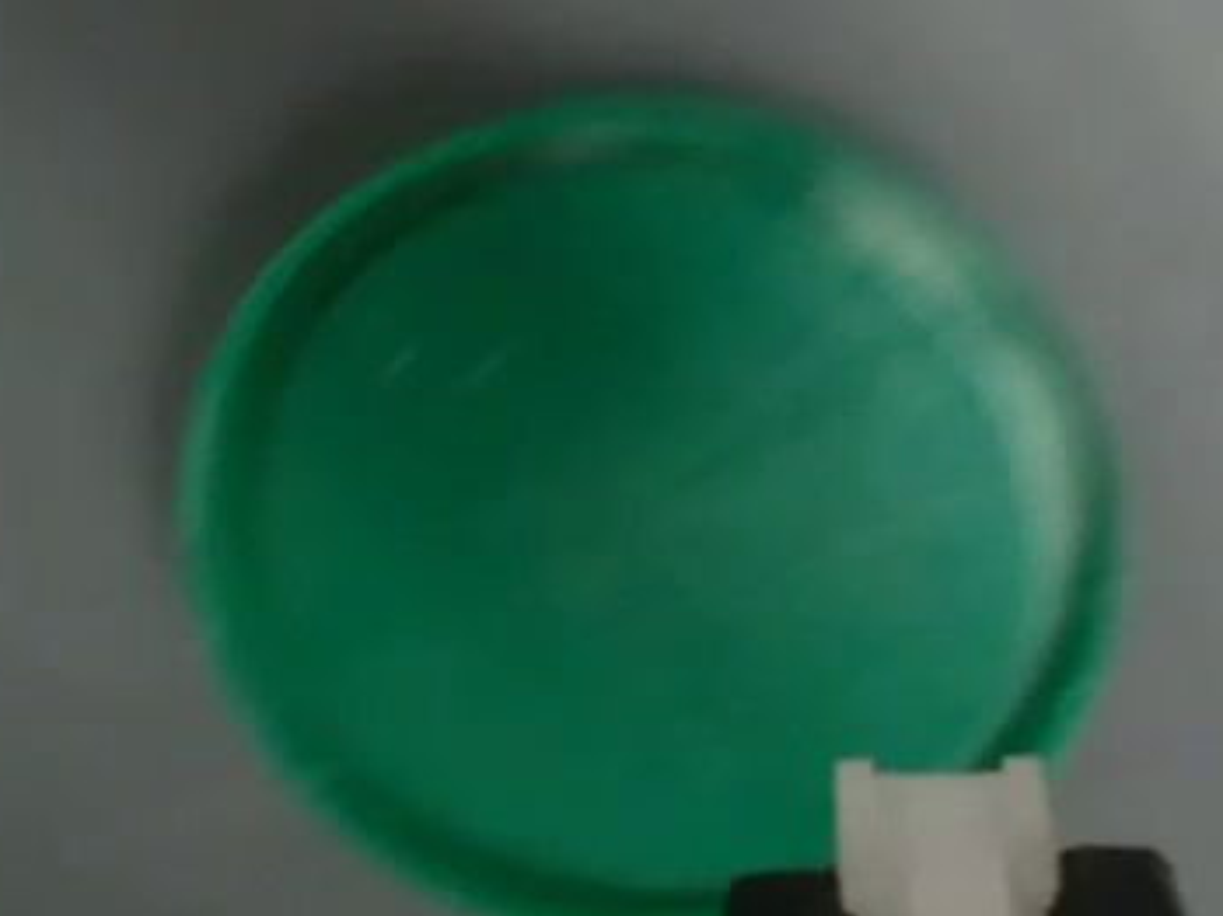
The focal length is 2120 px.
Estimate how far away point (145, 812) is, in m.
0.220
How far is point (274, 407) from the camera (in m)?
0.199
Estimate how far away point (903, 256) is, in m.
0.194
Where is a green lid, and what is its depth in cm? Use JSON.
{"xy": [644, 470], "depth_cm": 20.1}
